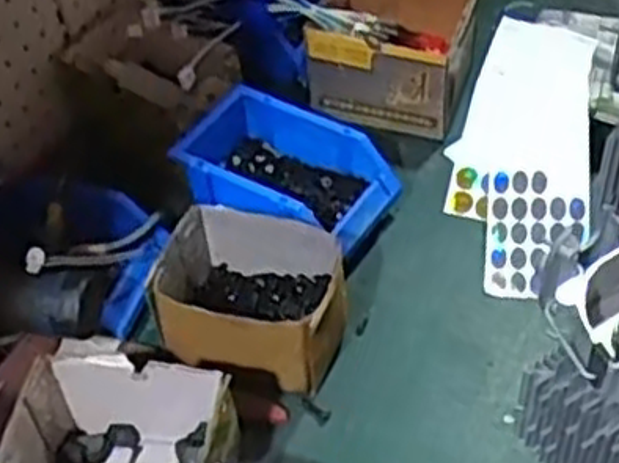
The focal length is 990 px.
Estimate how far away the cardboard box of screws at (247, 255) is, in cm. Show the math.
Opposite edges: (153, 269), (345, 325)
Actual size: about 16.9 cm
Apparent size = sqrt((345 - 153)^2 + (325 - 269)^2) = 200 px
Depth = focal length * actual size / apparent size = 990 * 16.9 / 200 = 83.7 cm
